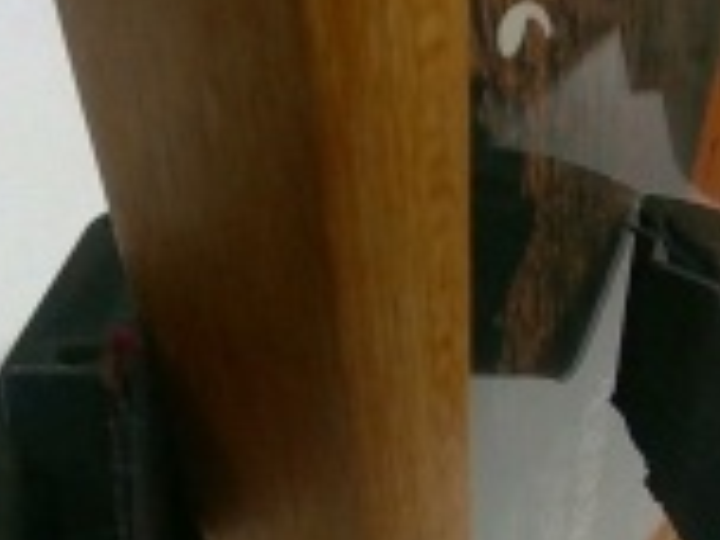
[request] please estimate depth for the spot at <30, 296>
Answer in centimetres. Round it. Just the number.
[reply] 22
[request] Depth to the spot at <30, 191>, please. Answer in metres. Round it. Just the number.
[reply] 0.24
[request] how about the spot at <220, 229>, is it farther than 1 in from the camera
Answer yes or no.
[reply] yes
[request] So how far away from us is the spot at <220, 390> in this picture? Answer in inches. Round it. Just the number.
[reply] 3
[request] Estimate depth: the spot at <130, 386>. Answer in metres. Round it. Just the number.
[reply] 0.07
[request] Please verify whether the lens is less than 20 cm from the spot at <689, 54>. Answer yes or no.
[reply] yes
